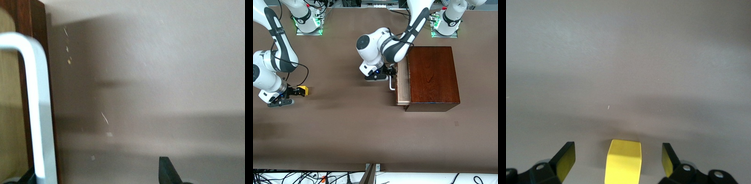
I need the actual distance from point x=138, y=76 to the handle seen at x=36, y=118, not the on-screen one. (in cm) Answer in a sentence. The direct distance between point x=138, y=76 and the handle seen at x=36, y=118 works out to 15.4 centimetres.
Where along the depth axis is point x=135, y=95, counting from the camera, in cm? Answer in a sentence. Point x=135, y=95 lies at roughly 24.6 centimetres from the camera.
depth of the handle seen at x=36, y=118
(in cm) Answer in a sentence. The distance from the camera to the handle seen at x=36, y=118 is 11.4 centimetres.
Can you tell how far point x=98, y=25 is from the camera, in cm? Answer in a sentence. In camera coordinates, point x=98, y=25 has a depth of 25.4 centimetres.
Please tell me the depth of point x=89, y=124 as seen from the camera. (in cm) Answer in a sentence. Seen from the camera, point x=89, y=124 lies at a depth of 27.1 centimetres.
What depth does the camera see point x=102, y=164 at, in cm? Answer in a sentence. Seen from the camera, point x=102, y=164 lies at a depth of 26.9 centimetres.
